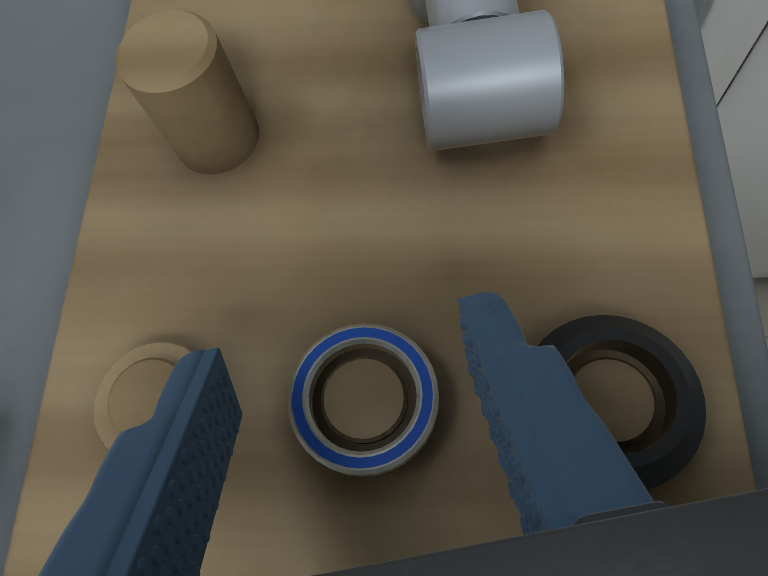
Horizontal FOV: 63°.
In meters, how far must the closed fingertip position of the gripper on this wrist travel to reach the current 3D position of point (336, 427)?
0.027

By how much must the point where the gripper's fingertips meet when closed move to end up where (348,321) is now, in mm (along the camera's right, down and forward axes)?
(-2, -7, 40)

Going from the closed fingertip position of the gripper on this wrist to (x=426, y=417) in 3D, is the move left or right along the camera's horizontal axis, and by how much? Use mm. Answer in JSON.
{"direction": "right", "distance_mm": 20}

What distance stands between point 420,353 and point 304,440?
3.8 cm

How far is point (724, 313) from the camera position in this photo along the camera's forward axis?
190 mm

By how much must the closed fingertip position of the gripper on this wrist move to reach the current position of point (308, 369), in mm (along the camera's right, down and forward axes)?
(-12, 6, 21)

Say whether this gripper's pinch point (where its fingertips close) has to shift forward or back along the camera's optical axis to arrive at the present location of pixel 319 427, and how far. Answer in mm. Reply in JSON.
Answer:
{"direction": "forward", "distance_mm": 21}

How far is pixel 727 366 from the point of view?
17.5 cm

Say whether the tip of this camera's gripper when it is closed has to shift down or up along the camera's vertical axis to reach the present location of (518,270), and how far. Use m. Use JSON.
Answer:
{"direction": "up", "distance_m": 0.022}

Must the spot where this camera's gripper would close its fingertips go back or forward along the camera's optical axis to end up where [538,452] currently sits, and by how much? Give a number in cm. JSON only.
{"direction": "back", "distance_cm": 5.9}

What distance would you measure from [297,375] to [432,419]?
1.52 inches

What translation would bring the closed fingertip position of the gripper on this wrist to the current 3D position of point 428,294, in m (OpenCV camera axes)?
(0.023, -0.015, 0.041)

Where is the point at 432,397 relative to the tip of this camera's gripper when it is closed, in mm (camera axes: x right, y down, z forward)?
(22, 12, 14)

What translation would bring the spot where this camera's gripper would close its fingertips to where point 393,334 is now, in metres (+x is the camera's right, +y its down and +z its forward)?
(0.012, -0.004, 0.022)

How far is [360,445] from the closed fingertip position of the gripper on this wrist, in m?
0.032

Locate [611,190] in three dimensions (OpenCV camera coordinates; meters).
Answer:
(0.072, -0.031, 0.199)

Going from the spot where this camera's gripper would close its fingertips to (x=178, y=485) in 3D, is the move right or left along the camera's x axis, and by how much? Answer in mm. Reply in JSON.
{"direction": "left", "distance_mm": 27}

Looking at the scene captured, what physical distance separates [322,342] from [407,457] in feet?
0.128

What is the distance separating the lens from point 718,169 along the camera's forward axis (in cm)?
20.8

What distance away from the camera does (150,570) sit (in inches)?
3.68
